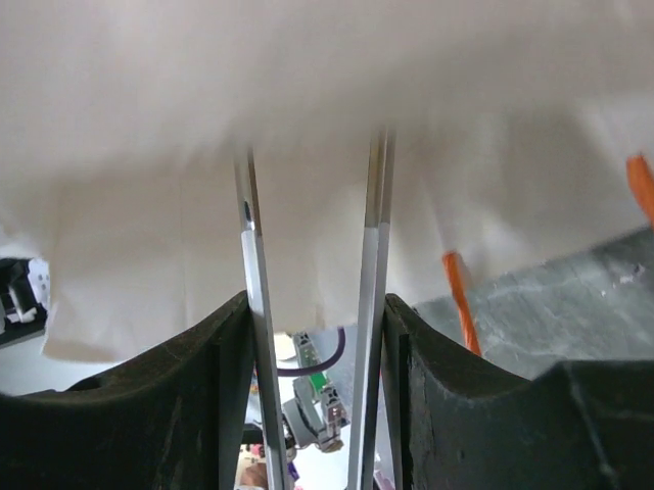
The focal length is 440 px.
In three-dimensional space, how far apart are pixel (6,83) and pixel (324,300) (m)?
~0.12 meters.
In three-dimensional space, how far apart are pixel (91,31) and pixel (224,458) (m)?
~0.10 meters.
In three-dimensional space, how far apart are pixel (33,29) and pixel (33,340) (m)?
~0.51 meters.
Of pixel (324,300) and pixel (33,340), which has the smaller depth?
Pixel (324,300).
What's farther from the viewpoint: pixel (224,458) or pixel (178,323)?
Pixel (178,323).
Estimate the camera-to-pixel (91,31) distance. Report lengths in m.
~0.10 meters.
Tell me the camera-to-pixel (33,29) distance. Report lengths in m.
~0.10 meters.
